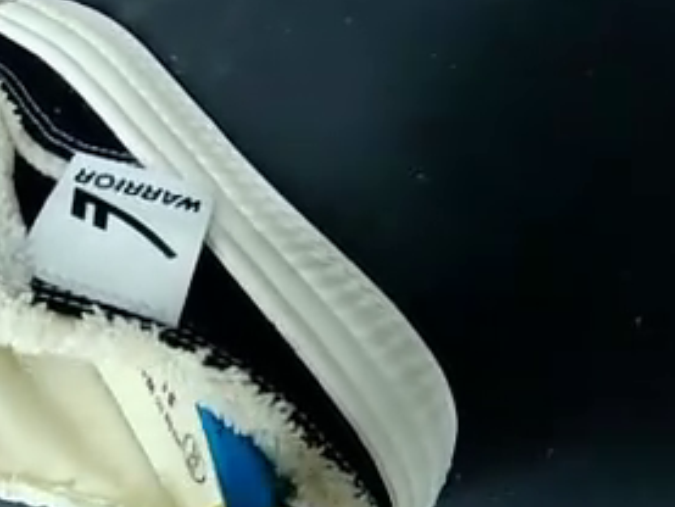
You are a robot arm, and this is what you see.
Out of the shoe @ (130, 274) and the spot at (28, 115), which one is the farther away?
spot at (28, 115)
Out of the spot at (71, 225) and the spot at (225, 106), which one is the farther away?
spot at (225, 106)
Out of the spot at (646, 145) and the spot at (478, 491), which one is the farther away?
spot at (478, 491)
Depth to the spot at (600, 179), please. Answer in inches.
3.9
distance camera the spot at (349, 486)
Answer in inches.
3.6
